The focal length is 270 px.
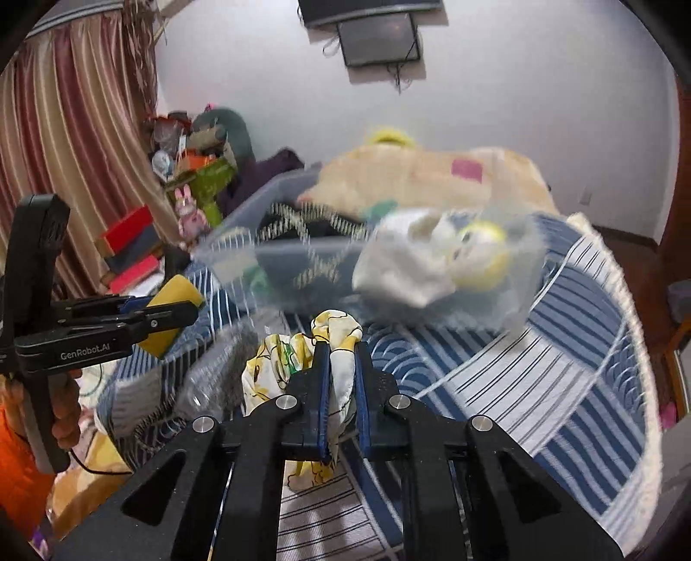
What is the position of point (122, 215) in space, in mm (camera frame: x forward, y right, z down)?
(1242, -1359, -448)

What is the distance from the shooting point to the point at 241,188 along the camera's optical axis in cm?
72.8

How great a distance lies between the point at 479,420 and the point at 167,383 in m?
0.250

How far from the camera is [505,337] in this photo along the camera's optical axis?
14.6 centimetres

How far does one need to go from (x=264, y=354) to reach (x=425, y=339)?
0.101m

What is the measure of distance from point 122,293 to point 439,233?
0.935 metres

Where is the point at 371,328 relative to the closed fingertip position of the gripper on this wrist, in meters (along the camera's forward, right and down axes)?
(0.055, 0.023, -0.007)

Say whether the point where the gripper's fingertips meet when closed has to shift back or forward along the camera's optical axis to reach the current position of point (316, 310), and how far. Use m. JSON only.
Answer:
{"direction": "forward", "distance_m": 0.072}

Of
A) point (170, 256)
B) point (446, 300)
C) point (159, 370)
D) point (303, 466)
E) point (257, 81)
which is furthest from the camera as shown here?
point (257, 81)

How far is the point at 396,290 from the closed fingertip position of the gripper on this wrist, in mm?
55

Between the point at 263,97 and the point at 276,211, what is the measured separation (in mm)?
1562

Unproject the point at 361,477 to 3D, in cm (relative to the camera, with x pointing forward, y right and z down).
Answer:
(11.2, 1.3, 9.9)

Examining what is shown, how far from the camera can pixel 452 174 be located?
57.4 cm

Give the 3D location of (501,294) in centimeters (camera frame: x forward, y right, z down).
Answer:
(12.5, 8.9, 0.4)

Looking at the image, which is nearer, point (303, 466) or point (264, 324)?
point (303, 466)

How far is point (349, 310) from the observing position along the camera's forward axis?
0.186 meters

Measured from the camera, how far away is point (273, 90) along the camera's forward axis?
123.2 cm

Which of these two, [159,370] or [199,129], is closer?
[159,370]

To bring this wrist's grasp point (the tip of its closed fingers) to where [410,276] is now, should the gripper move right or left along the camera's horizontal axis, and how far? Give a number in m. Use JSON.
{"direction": "right", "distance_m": 0.039}

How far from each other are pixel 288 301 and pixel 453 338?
0.403 ft

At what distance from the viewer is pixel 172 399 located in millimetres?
185

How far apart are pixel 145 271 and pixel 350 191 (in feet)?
2.337

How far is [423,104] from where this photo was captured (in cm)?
108.4

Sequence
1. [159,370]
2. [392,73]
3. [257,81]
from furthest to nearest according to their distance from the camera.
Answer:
[257,81] > [392,73] > [159,370]

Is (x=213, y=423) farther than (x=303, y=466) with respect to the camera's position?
No

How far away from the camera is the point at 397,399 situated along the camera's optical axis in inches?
3.02

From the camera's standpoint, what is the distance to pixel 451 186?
0.540 metres
